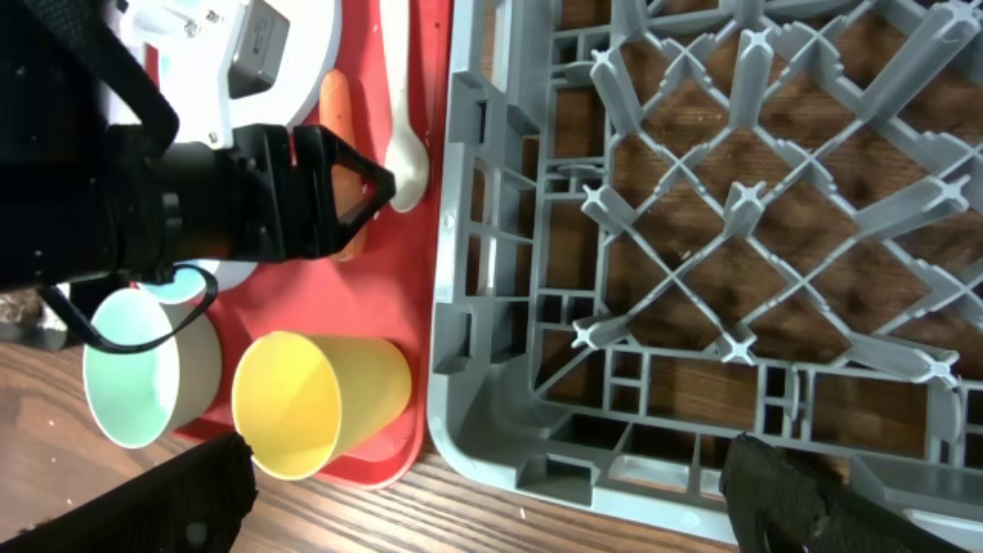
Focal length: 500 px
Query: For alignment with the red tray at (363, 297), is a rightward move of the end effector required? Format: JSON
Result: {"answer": false}
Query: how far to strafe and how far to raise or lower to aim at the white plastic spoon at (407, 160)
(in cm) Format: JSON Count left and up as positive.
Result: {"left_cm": 5.2, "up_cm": 0.6}
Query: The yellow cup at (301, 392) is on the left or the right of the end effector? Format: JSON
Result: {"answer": "left"}
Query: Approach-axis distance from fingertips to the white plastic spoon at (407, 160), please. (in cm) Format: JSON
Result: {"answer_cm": 24.8}
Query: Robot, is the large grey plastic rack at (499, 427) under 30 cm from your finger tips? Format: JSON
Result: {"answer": true}
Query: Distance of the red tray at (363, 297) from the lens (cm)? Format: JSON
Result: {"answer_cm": 33.9}
